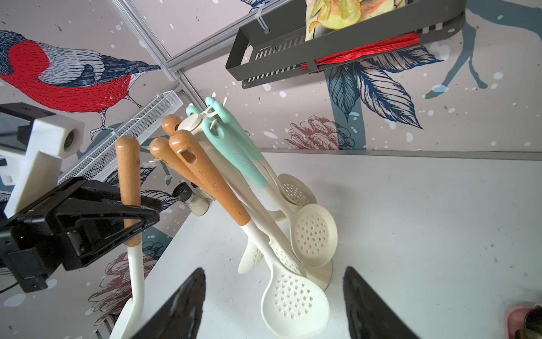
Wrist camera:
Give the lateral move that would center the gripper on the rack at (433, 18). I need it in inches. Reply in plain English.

Measured left/right from the fingertips, the rack at (433, 18) sits 7.6 inches to the right.

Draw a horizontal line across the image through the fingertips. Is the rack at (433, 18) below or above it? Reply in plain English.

The rack at (433, 18) appears above the fingertips in the image.

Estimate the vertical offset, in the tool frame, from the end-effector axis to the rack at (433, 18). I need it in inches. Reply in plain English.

In the tool frame, the vertical correction needed to align with the rack at (433, 18) is 5.4 inches up.

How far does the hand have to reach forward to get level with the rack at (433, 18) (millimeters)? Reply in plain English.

Along the tool axis, the rack at (433, 18) sits beyond the tool tip by 221 millimeters.

